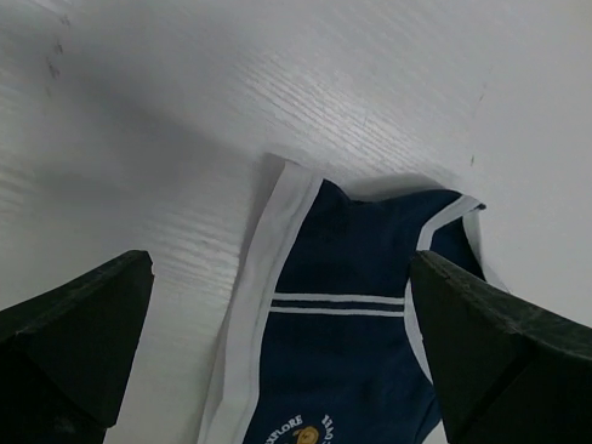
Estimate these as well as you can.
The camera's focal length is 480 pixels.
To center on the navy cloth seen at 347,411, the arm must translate right.
